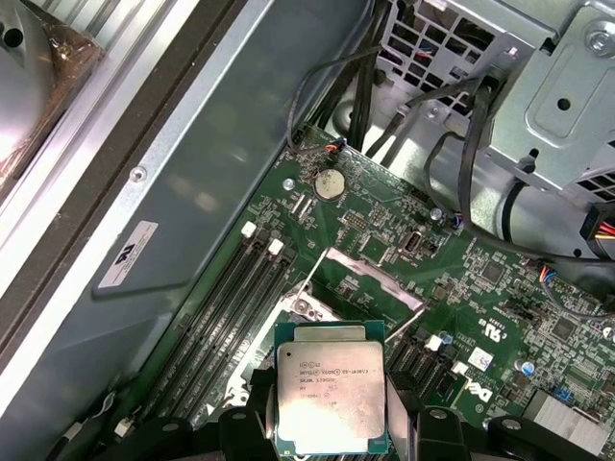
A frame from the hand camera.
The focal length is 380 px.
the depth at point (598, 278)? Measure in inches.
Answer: About 10.2 inches.
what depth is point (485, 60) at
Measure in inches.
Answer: About 8.0 inches.
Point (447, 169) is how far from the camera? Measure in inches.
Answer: About 10.6 inches.
